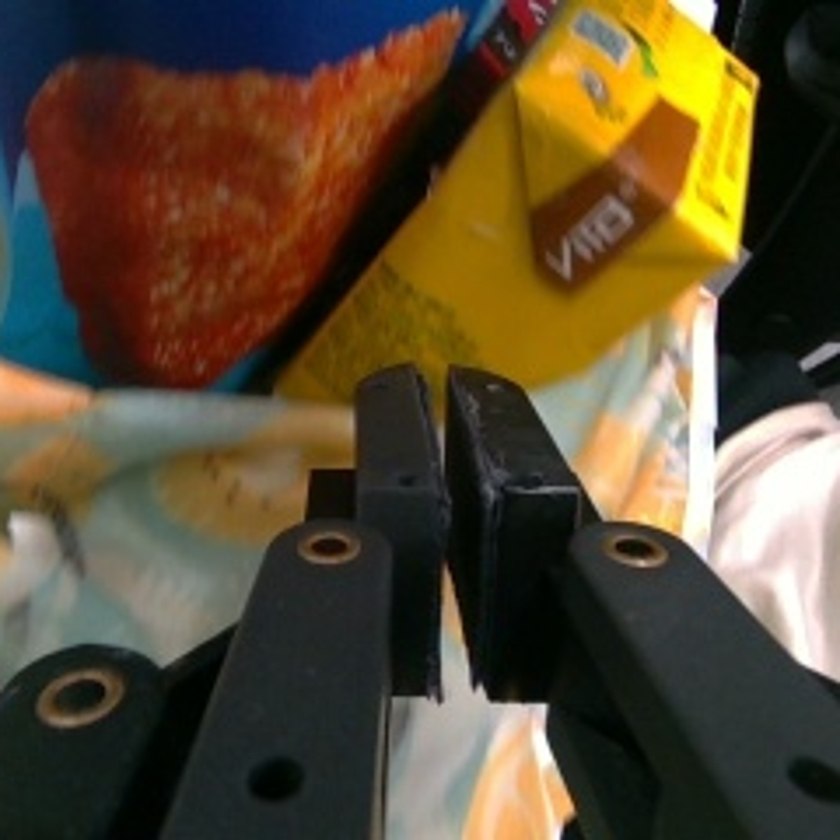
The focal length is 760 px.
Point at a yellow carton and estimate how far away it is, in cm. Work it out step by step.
Position in the image: (582, 215)
Edge pixels: (446, 176), (638, 322)
Size in pixels = √((638 - 446)² + (322 - 176)²) = 241 px
Real size ≈ 3.7 cm
Distance = focal length · real size / size in pixels = 760 · 3.7 / 241 = 11.7 cm
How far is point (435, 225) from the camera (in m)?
0.120
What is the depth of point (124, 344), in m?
0.135
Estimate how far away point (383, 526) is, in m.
0.078
